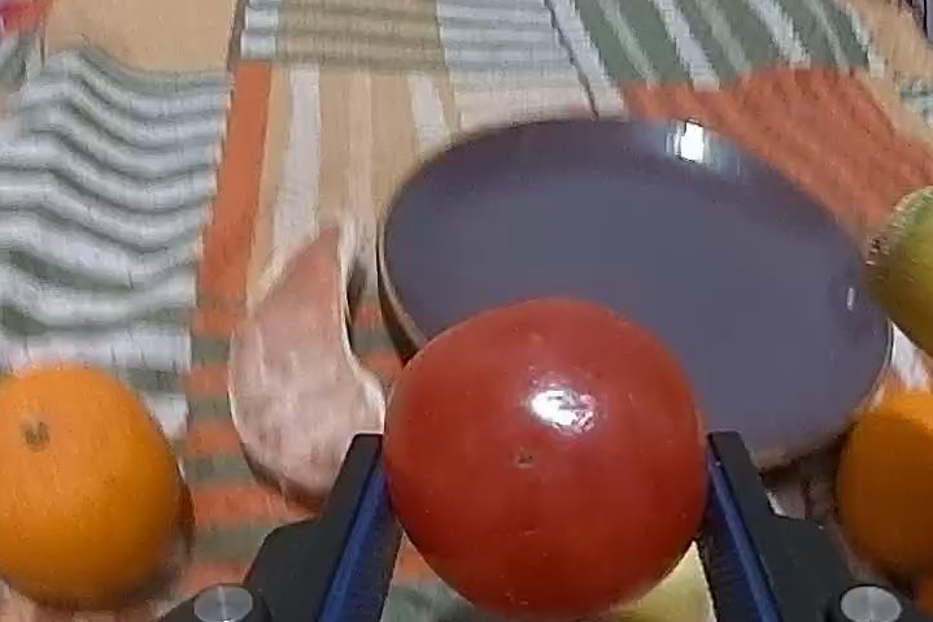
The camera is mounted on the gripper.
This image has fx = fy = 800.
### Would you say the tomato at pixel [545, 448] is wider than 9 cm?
No.

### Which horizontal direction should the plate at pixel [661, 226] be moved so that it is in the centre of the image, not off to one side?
Left.

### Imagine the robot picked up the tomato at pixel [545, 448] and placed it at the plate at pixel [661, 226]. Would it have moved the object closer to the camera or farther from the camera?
Farther.

